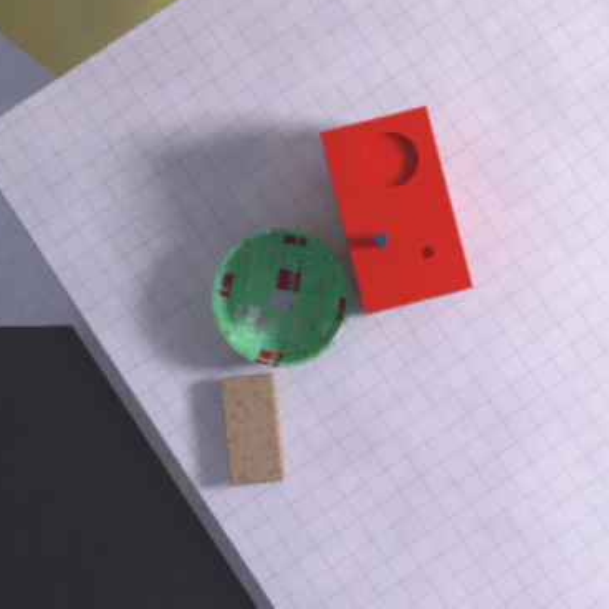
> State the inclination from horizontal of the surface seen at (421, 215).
approximately 0°
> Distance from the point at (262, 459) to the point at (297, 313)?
approximately 10.9 cm
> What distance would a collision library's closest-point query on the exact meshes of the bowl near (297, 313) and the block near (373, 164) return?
approximately 0.6 cm
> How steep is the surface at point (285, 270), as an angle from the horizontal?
approximately 0°
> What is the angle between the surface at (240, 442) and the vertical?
approximately 90°
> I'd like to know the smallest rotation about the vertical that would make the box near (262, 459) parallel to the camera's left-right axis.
approximately 84°
